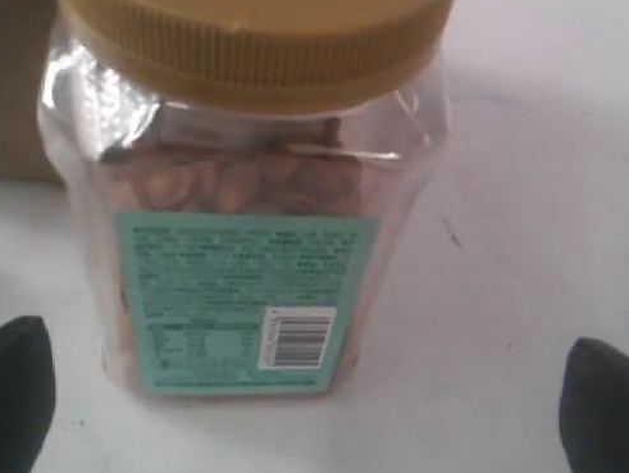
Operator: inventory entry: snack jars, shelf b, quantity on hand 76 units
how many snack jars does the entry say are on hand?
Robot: the entry lists 76 units on hand.
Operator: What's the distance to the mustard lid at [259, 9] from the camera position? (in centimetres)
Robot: 11.5
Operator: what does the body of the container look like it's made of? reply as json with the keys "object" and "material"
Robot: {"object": "container body", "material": "clear plastic"}
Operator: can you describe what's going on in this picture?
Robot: a clear jar with a yellowish-brown screw lid stands on a whitish surface, with brown nut-like pieces inside and a green label with a barcode on the front. dark gripper fingertips show at the left and right edges, and there's something brown in the upper left corner.
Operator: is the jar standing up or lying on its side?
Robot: standing upright
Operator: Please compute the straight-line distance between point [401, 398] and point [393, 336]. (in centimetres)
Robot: 2.6
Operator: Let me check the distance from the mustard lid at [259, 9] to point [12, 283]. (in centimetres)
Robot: 18.2
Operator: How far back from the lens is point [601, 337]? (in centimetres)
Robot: 26.6
